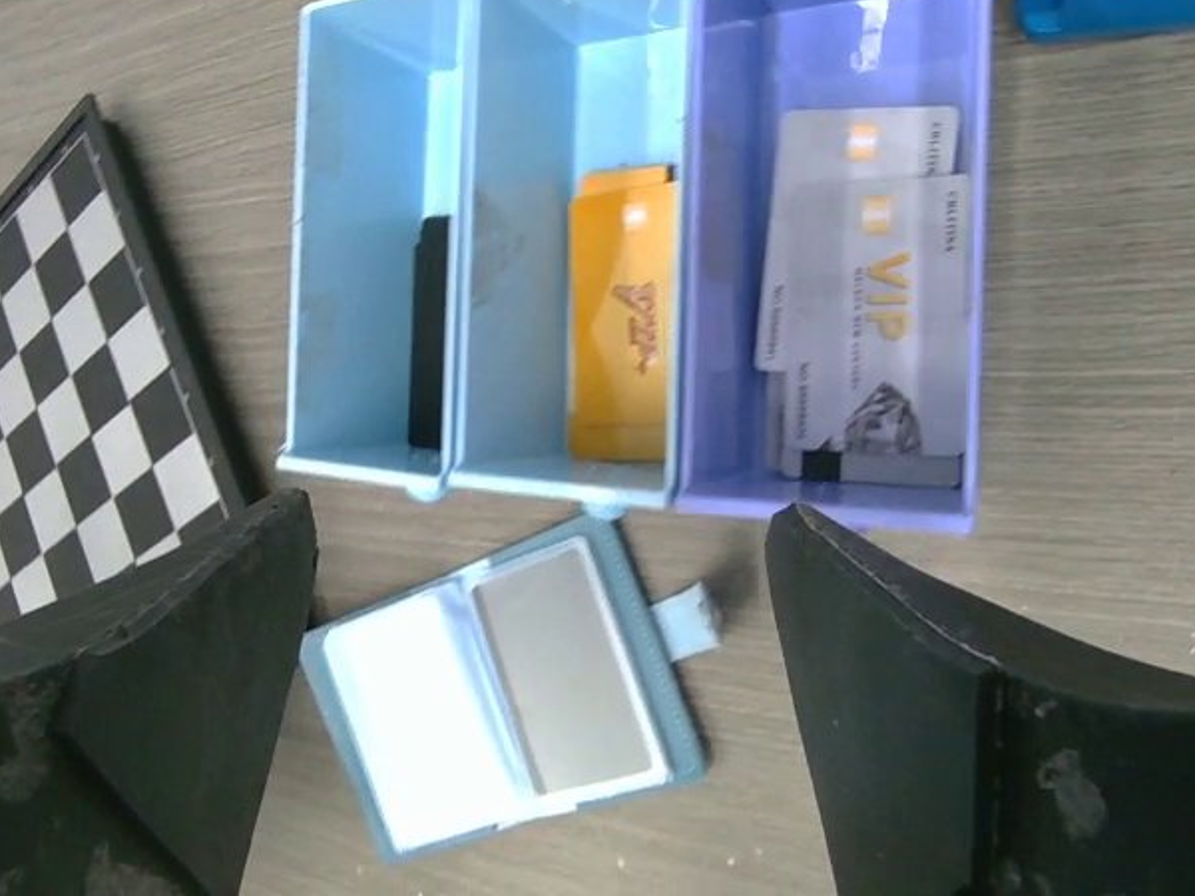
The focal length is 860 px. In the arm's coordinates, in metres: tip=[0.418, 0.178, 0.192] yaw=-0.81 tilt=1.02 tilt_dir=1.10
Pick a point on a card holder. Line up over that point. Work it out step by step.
Card holder: at (484, 747)
Spot straight below the gripper: (713, 499)
Offset right in the image ~ -0.118 m
Offset up in the image ~ -0.103 m
Image right, in the arm's axes = (cos(yaw), sin(yaw)) = (cos(-0.81), sin(-0.81)) = (0.689, -0.724)
Image up, in the arm's axes = (-sin(yaw), cos(yaw)) = (0.724, 0.689)
Move = offset right * image right + offset up * image up = -0.118 * (0.689, -0.724) + (-0.103) * (0.724, 0.689) = (-0.156, 0.014) m
New position = tip + move = (0.418, 0.178) + (-0.156, 0.014) = (0.262, 0.192) m
Distance to move = sqrt((-0.156)**2 + 0.014**2) = 0.157 m
Lined up before the move (within 0.02 m)? 0.157 >= 0.02, so no
